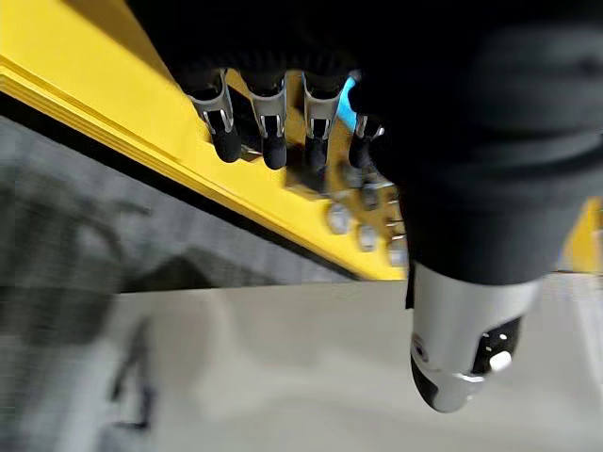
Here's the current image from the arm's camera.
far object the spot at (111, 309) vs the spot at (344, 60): the spot at (111, 309)
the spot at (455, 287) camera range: 2.7 in
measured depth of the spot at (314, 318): 8.2 in
